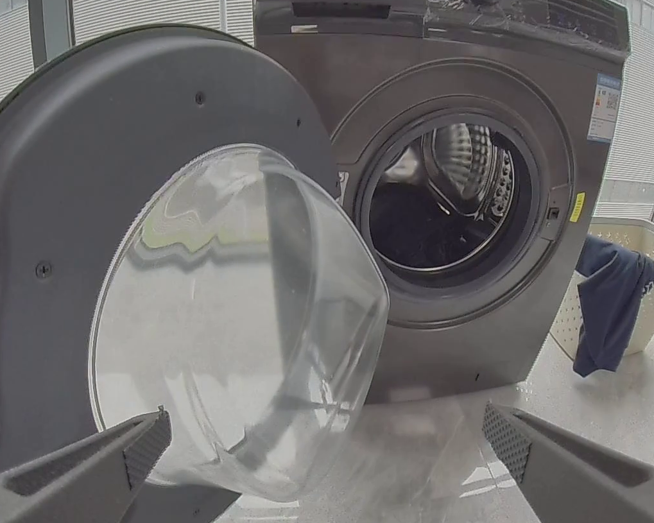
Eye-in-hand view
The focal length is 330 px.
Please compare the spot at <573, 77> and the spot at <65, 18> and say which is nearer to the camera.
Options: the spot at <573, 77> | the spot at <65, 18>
the spot at <573, 77>
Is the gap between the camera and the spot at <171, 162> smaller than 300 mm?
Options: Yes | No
Yes
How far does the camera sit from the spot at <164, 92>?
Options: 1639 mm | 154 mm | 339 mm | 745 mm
154 mm
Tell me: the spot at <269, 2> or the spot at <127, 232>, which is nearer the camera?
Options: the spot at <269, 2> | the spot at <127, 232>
the spot at <127, 232>
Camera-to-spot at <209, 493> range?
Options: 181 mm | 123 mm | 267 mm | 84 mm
267 mm
